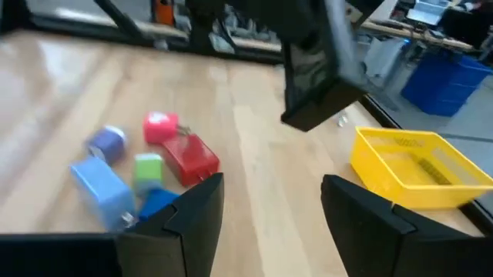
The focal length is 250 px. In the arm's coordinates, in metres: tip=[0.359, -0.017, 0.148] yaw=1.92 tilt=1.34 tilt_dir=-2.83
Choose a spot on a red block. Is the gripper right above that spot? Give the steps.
Red block: at (192, 160)
Spot straight below the gripper: below the picture
Error right in the picture ≈ -0.055 m
Error up in the picture ≈ 0.141 m
Picture right, in the arm's axes = (cos(yaw), sin(yaw)) = (cos(1.92), sin(1.92)) = (-0.342, 0.940)
Picture up, in the arm's axes = (-sin(yaw), cos(yaw)) = (-0.940, -0.342)
Move = error right * picture right + error up * picture up = -0.055 * (-0.342, 0.940) + 0.141 * (-0.940, -0.342) = (-0.114, -0.100) m
New position = tip + move = (0.359, -0.017) + (-0.114, -0.100) = (0.245, -0.117) m
Length of the move = sqrt((-0.114)^2 + (-0.100)^2) = 0.152 m
Lined up (within 0.02 m)? 0.152 >= 0.02, so no
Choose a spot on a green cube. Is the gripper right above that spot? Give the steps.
Green cube: at (148, 167)
Spot straight below the gripper: below the picture
Error right in the picture ≈ -0.097 m
Error up in the picture ≈ 0.118 m
Picture right, in the arm's axes = (cos(yaw), sin(yaw)) = (cos(1.92), sin(1.92)) = (-0.342, 0.940)
Picture up, in the arm's axes = (-sin(yaw), cos(yaw)) = (-0.940, -0.342)
Move = error right * picture right + error up * picture up = -0.097 * (-0.342, 0.940) + 0.118 * (-0.940, -0.342) = (-0.078, -0.132) m
New position = tip + move = (0.359, -0.017) + (-0.078, -0.132) = (0.281, -0.149) m
Length of the move = sqrt((-0.078)^2 + (-0.132)^2) = 0.153 m
Lined up (within 0.02 m)? 0.153 >= 0.02, so no
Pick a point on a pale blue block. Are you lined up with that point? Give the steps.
Pale blue block: at (103, 188)
Spot straight below the gripper: below the picture
Error right in the picture ≈ -0.118 m
Error up in the picture ≈ 0.071 m
Picture right, in the arm's axes = (cos(yaw), sin(yaw)) = (cos(1.92), sin(1.92)) = (-0.342, 0.940)
Picture up, in the arm's axes = (-sin(yaw), cos(yaw)) = (-0.940, -0.342)
Move = error right * picture right + error up * picture up = -0.118 * (-0.342, 0.940) + 0.071 * (-0.940, -0.342) = (-0.026, -0.135) m
New position = tip + move = (0.359, -0.017) + (-0.026, -0.135) = (0.333, -0.152) m
Length of the move = sqrt((-0.026)^2 + (-0.135)^2) = 0.137 m
Lined up (within 0.02 m)? 0.137 >= 0.02, so no
